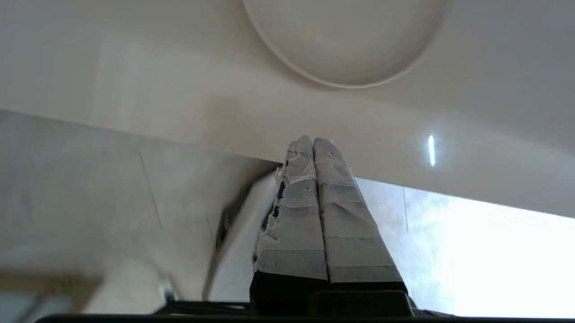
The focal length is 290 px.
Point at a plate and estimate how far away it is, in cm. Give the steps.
Position in the image: (345, 40)
Opposite edges: (265, 44), (429, 44)
Apparent size = 429 - 265 = 164 px
Real size ~ 16.1 cm
Depth = focal length * real size / apparent size = 290 * 16.1 / 164 = 28.5 cm
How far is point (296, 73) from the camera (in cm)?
28.5
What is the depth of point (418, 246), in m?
1.149
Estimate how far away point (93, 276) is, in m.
1.124
